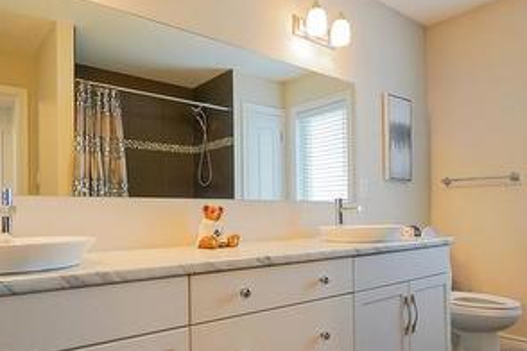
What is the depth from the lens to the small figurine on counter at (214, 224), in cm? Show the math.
Opposite edges: (217, 204), (217, 249)
Actual span across the view ≈ 18.0 cm
Apparent span = 249 - 204 = 45 px
Focal length ≈ 390 px
Depth = focal length · actual span / apparent span = 390 · 18.0 / 45 = 156.0 cm
